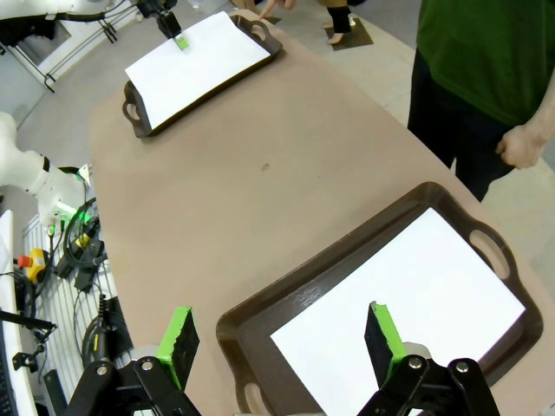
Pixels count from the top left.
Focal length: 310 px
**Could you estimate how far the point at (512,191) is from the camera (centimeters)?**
The point at (512,191) sits about 123.0 centimeters away.

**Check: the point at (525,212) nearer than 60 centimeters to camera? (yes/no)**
No

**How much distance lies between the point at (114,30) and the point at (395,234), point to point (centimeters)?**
I get 463.1 centimeters.

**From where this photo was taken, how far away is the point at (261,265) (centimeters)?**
Close to 47.0 centimeters.

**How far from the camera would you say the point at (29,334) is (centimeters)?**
About 71.0 centimeters from the camera.

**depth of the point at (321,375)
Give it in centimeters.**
Depth: 37.6 centimeters.

